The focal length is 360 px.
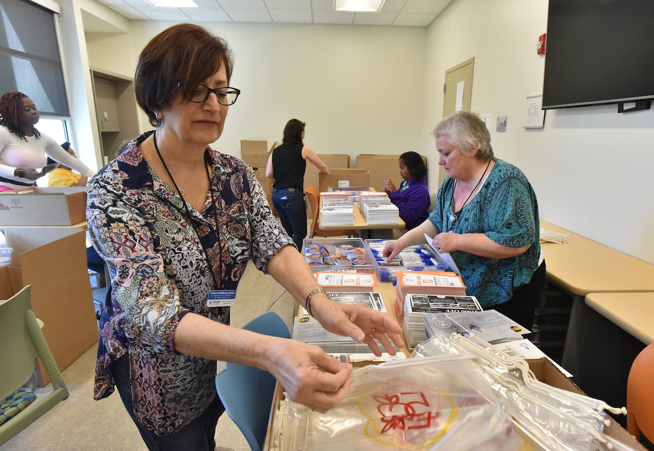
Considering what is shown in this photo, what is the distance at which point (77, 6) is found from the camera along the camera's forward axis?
442cm

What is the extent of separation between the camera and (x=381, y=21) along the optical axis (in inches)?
216

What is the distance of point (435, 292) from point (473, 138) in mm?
788

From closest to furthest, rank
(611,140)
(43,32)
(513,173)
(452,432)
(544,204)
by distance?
1. (452,432)
2. (513,173)
3. (611,140)
4. (544,204)
5. (43,32)

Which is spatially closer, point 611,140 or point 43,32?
point 611,140

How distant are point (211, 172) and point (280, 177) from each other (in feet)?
9.17

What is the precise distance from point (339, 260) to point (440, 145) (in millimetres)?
754

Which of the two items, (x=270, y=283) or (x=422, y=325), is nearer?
(x=422, y=325)

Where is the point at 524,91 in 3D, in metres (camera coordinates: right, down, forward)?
(1.69, -1.15, 3.04)

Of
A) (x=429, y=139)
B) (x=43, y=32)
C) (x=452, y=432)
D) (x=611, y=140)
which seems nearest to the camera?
(x=452, y=432)

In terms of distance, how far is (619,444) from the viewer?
0.59 m

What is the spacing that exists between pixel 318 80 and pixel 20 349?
214 inches

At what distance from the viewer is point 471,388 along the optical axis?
663mm

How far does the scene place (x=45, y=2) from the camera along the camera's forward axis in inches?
160

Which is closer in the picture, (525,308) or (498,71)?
(525,308)

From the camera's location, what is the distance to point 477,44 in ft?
12.8

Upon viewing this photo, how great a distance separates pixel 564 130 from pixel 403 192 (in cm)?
147

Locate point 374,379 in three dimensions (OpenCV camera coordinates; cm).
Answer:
(9, 30, 69)

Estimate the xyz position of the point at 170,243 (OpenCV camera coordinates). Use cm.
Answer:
(-39, 5, 88)

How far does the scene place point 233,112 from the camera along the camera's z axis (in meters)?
5.93

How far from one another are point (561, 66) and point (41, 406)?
3539 millimetres

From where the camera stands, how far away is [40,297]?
7.02ft

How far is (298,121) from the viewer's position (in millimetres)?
3801
